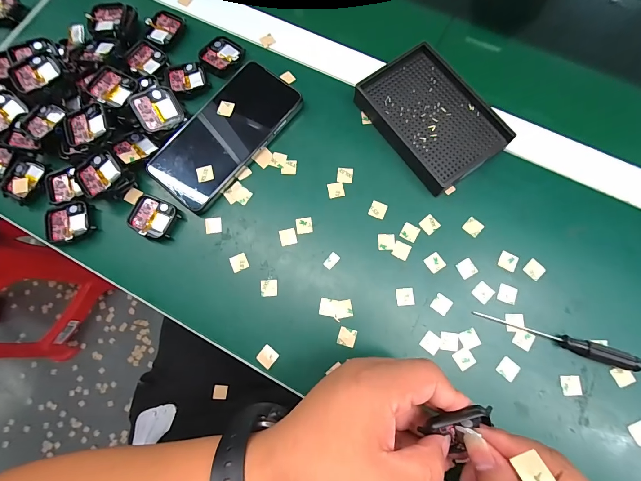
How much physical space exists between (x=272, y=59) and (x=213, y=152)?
130 millimetres

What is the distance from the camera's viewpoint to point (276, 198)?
31.8 cm

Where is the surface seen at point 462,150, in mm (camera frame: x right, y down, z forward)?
(138, -87, 306)

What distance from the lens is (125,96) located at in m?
0.318

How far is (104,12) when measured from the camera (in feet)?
1.144

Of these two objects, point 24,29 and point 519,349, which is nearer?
point 519,349

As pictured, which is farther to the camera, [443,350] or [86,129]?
[86,129]

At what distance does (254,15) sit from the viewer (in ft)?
1.228

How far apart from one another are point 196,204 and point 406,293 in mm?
219

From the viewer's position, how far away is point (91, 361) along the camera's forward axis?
3.224 ft

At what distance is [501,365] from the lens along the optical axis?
0.272 m

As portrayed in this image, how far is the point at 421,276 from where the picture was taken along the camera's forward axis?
0.961ft

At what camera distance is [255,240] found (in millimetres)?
309

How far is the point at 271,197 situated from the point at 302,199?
0.032 metres

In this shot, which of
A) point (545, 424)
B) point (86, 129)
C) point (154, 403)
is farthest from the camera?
point (154, 403)

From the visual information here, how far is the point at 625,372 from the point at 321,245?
0.925ft

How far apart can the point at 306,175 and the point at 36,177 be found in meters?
0.277

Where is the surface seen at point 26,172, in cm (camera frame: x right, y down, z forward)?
(-30.1, -6.9, 32.6)

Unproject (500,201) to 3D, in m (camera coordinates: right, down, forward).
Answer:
(0.175, -0.038, 0.305)

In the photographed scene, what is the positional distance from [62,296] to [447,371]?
1234 mm

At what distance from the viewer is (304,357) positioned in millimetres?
279

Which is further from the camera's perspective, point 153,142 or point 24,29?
point 24,29

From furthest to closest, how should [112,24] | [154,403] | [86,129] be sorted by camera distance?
[154,403]
[112,24]
[86,129]
